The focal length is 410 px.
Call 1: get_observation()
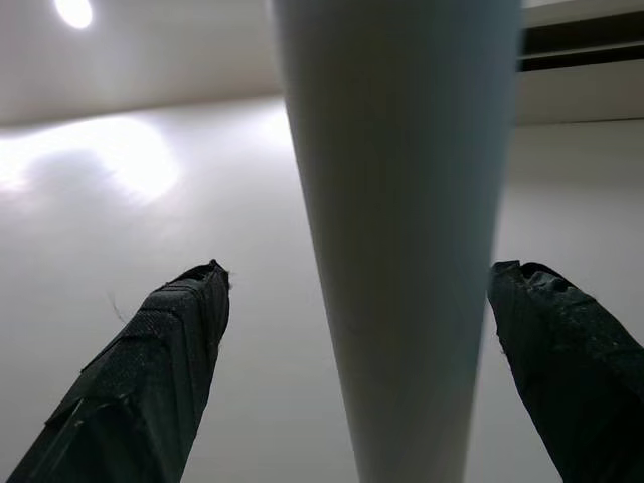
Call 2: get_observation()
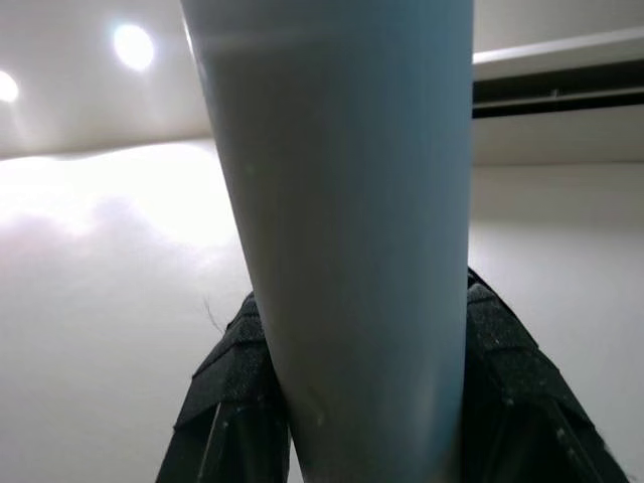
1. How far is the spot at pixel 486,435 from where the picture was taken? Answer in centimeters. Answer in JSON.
{"estimate_cm": 6.0}
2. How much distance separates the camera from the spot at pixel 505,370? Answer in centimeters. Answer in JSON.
{"estimate_cm": 6.0}
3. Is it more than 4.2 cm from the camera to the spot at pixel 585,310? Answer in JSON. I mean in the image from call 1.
{"estimate": true}
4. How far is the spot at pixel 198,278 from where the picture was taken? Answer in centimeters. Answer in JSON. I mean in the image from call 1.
{"estimate_cm": 9.5}
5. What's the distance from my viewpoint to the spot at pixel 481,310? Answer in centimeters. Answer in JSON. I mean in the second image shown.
{"estimate_cm": 7.2}
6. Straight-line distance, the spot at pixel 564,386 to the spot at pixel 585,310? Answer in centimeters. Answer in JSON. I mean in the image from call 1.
{"estimate_cm": 1.5}
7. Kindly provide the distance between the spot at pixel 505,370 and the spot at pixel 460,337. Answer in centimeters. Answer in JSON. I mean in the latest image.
{"estimate_cm": 0.8}
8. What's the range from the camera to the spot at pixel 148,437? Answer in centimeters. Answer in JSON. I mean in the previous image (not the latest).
{"estimate_cm": 6.2}
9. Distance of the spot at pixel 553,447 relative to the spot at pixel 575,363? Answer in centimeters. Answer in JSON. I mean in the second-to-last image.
{"estimate_cm": 1.8}
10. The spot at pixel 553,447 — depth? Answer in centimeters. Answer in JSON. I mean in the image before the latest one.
{"estimate_cm": 7.4}
